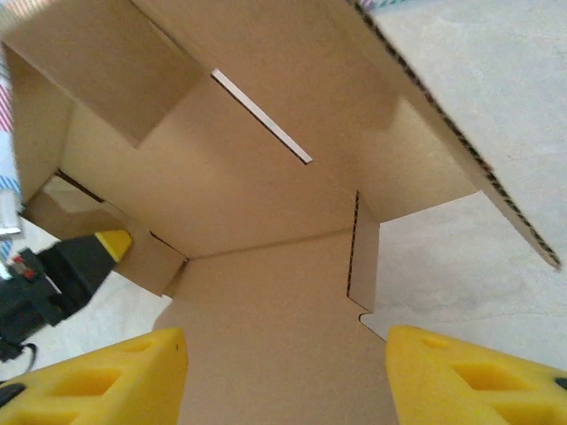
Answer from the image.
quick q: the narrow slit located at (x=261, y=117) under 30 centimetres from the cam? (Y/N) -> Y
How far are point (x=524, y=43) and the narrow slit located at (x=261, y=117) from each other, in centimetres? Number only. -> 32.8
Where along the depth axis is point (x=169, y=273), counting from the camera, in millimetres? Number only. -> 379
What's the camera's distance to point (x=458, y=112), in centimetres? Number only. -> 34.4
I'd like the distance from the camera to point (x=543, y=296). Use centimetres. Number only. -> 27.6
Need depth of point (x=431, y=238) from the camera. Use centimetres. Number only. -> 32.5
